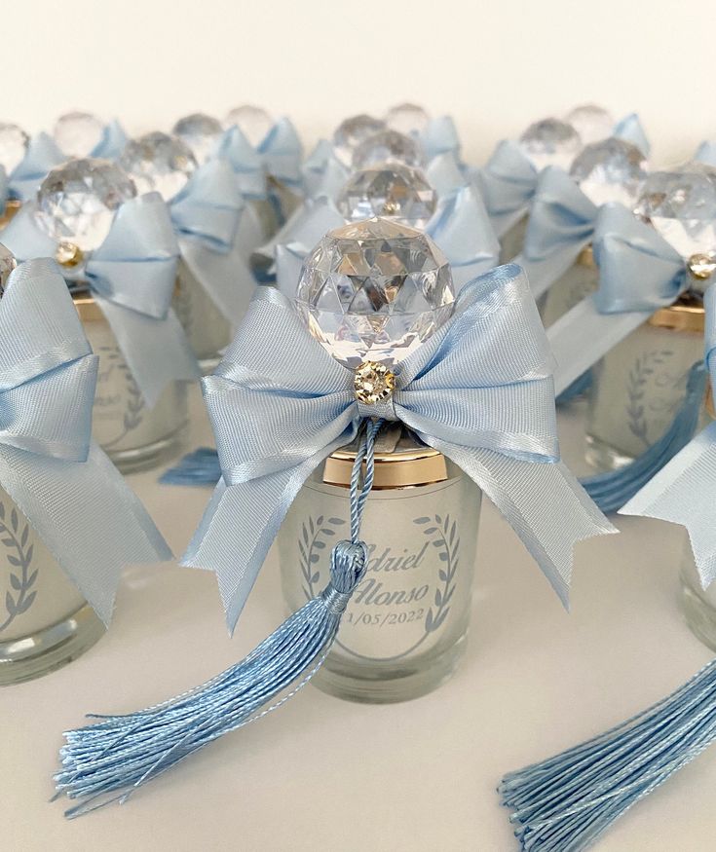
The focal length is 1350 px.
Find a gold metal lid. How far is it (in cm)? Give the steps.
Position in the image: (391, 463)
Opposite edges: (324, 465), (444, 460)
Size in the image = √((444 − 324)² + (465 − 460)²) = 120 px
Real size ≈ 3.1 cm
Distance = focal length × real size / size in the image = 1350 × 3.1 / 120 = 34.9 cm
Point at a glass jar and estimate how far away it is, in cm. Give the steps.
Position in the image: (398, 569)
Opposite edges: (389, 701), (391, 428)
Size in the image = √((391 − 389)² + (701 − 428)²) = 273 px
Real size ≈ 7.4 cm
Distance = focal length × real size / size in the image = 1350 × 7.4 / 273 = 36.6 cm
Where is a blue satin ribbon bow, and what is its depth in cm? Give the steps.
Position in the image: (432, 397)
Opposite edges: (218, 444), (554, 412)
Size in the image = √((554 − 218)² + (444 − 412)²) = 338 px
Real size ≈ 8.8 cm
Distance = focal length × real size / size in the image = 1350 × 8.8 / 338 = 35.1 cm
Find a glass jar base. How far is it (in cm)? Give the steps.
Position in the image: (389, 678)
Opposite edges: (315, 685), (455, 668)
Size in the image = √((455 − 315)² + (685 − 668)²) = 141 px
Real size ≈ 4.0 cm
Distance = focal length × real size / size in the image = 1350 × 4.0 / 141 = 38.3 cm
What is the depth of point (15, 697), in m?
0.383
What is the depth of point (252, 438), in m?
0.353
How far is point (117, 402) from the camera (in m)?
0.497
